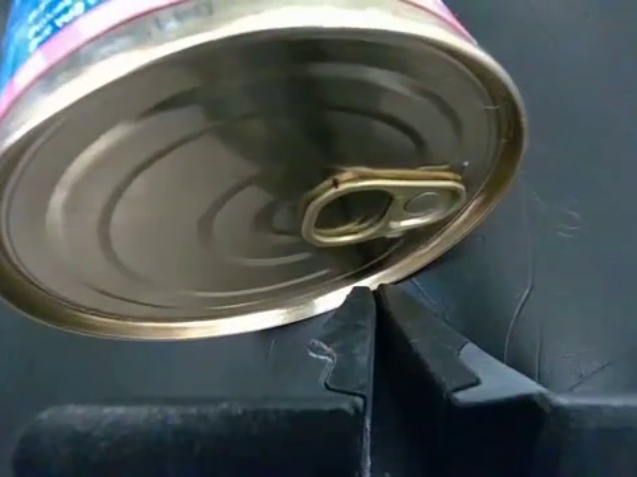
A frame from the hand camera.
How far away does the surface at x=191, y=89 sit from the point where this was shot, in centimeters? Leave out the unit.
6.8
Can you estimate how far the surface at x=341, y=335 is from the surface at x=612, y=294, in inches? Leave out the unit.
2.5
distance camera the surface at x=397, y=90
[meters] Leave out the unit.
0.077
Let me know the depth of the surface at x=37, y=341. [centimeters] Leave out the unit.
13.7
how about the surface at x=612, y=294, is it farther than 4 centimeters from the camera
Yes.
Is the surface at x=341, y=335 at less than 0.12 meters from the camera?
Yes.
